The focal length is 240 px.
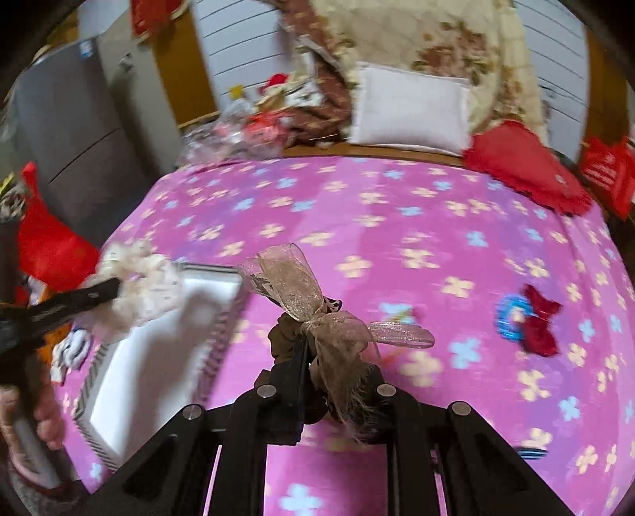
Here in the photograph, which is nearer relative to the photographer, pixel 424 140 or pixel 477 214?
pixel 477 214

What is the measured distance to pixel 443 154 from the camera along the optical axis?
624 mm

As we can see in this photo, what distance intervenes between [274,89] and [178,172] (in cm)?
49.6

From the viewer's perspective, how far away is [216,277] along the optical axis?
1.129 ft

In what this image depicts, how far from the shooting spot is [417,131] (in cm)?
61.7

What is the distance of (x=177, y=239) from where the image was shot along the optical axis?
45.9cm

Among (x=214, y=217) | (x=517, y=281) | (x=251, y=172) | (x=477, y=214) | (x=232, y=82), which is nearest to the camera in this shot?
(x=517, y=281)

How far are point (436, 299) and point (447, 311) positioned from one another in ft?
0.07

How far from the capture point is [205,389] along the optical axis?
236 millimetres

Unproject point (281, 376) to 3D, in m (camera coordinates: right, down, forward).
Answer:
(-0.015, 0.036, 0.089)

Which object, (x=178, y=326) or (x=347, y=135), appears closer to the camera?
(x=178, y=326)

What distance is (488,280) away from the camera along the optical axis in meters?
0.29

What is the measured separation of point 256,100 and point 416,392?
3.856 ft

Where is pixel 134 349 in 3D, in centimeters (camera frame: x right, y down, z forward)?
(-29.0, 10.7, 29.2)

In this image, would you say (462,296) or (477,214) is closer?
(462,296)

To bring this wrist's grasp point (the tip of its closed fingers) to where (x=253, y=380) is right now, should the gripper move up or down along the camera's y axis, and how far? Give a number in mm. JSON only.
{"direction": "down", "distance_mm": 75}

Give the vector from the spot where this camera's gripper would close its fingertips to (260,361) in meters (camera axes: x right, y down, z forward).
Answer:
(-0.070, 0.056, 0.137)

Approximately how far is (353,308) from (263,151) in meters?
0.66

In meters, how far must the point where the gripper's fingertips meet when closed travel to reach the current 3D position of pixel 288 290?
0.04

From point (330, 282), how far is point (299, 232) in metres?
0.12

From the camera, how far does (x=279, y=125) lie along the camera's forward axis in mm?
731

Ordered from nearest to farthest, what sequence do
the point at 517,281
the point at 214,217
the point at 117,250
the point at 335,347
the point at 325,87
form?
the point at 335,347, the point at 117,250, the point at 517,281, the point at 214,217, the point at 325,87

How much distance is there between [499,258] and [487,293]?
81 millimetres

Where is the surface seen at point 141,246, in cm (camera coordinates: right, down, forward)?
(-18.7, -3.7, 20.5)

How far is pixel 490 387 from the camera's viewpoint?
20.0 centimetres

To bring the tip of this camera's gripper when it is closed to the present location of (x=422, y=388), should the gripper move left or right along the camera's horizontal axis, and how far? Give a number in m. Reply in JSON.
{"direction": "right", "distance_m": 0.105}

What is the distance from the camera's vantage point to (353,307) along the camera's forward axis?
295 millimetres
